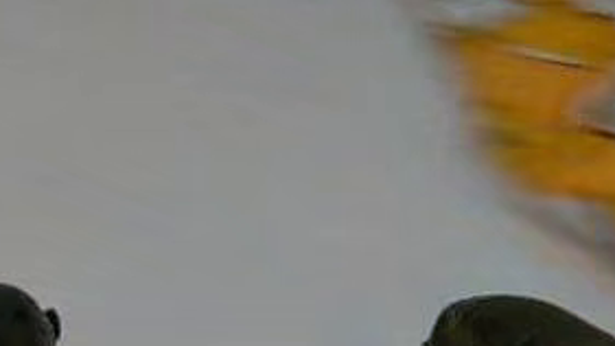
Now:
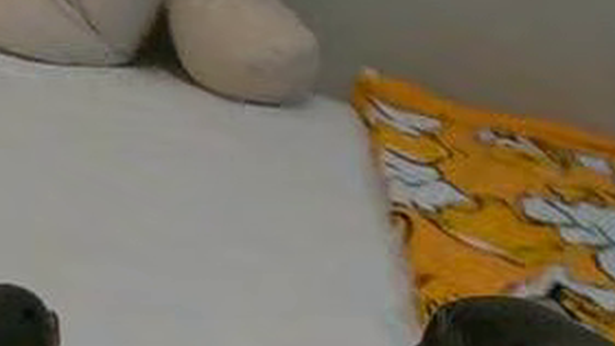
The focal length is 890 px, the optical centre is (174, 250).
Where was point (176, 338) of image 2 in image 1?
[215, 226]
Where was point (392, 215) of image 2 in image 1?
[433, 41]
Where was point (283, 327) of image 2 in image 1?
[333, 191]
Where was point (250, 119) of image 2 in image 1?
out of view
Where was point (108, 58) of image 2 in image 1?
out of view
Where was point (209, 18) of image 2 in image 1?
out of view
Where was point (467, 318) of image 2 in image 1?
on the gripper
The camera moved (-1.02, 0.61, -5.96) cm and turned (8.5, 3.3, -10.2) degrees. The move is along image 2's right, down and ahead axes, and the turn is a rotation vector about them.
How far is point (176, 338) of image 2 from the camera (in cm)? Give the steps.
Match in image 1: (215, 226)
Lens distortion: small
Corrected for the turn = (215, 226) rotated by (-8.5, -3.3, 10.2) degrees = (156, 361)
Shift in y = 361 - 338 = 23 px
Pixels from centre = 361 - 250 = 111 px
Depth = (focal length · move down - pixels from centre · move ahead) / shift = (890 · 0.61 - 111 · (-5.96)) / 23 = (542.9 - (-661.56)) / 23 = 1204.46 / 23 = 52.4 cm
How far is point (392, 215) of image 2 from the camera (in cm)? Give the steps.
Match in image 1: (433, 41)
Lens distortion: small
Corrected for the turn = (433, 41) rotated by (-8.5, -3.3, 10.2) degrees = (394, 221)
Shift in y = 221 - 215 = 6 px, too small to triangulate
Depth by eye ≈ 78.1 cm
